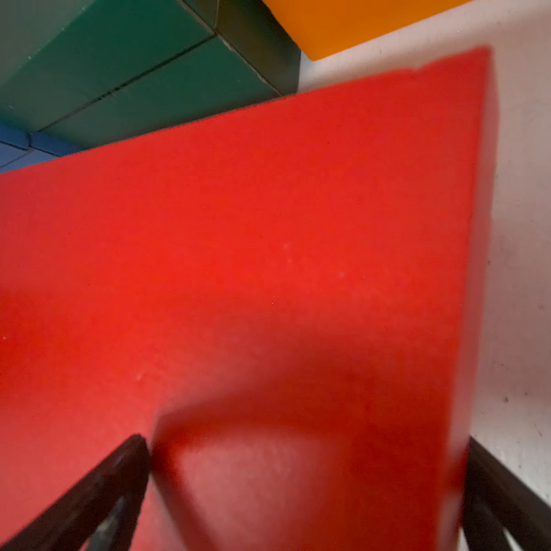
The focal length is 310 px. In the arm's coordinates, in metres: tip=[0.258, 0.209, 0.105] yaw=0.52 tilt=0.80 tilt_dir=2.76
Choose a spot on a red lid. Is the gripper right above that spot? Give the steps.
Red lid: pixel (233, 239)
Going straight down, the gripper lands at: (305, 451)
Gap right in the image ~ -0.012 m
Gap up in the image ~ 0.060 m
Image right, in the arm's axes = (cos(yaw), sin(yaw)) = (cos(0.52), sin(0.52)) = (0.868, 0.497)
Image up, in the arm's axes = (-sin(yaw), cos(yaw)) = (-0.497, 0.868)
Move = gap right * image right + gap up * image up = -0.012 * (0.868, 0.497) + 0.060 * (-0.497, 0.868) = (-0.040, 0.046) m
Target = tip + move = (0.258, 0.209) + (-0.040, 0.046) = (0.218, 0.255) m
Length of the move = sqrt((-0.040)**2 + 0.046**2) = 0.061 m
Lined up (within 0.02 m)? 0.061 >= 0.02, so no
